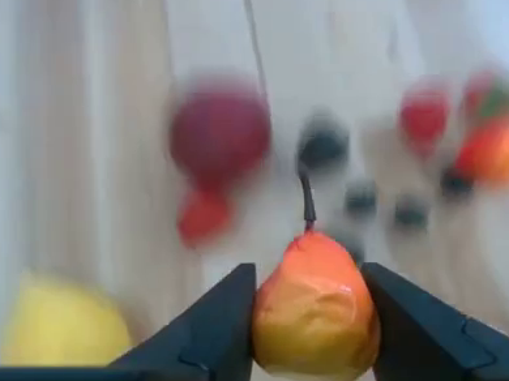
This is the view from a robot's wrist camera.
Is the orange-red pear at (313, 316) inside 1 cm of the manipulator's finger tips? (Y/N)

N

